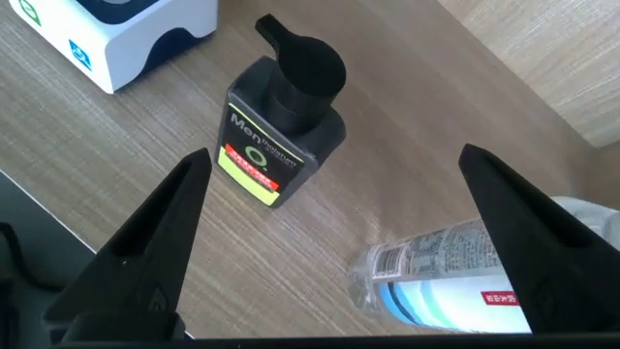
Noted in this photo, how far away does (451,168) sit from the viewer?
33.0 cm

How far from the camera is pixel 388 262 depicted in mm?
205

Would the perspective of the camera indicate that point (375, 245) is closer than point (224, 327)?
No

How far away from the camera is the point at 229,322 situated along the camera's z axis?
214mm

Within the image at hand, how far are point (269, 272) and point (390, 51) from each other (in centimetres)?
27.0

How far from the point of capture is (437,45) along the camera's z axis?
0.381m

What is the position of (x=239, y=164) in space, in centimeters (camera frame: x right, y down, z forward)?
(-4.7, -0.6, 21.6)

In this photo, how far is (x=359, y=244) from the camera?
0.875 ft

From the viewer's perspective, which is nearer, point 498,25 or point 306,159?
point 306,159

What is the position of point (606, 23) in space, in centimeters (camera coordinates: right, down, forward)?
(31.3, -15.5, 32.8)

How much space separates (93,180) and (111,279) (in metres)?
0.180

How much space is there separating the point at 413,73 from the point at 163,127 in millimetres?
267

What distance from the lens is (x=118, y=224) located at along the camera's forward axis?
211 millimetres

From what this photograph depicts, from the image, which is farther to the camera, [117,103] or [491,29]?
[491,29]

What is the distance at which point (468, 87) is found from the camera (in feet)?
1.235

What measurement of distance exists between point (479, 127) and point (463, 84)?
55 mm

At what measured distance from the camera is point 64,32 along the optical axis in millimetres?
207

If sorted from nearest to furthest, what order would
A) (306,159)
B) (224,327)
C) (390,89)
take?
(306,159) → (224,327) → (390,89)

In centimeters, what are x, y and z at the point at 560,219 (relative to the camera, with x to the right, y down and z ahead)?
(6.4, 1.2, 7.9)

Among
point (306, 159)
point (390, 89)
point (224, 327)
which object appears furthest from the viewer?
point (390, 89)

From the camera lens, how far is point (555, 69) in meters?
0.383

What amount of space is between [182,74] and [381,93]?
0.192 m

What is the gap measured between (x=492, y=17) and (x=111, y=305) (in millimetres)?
463
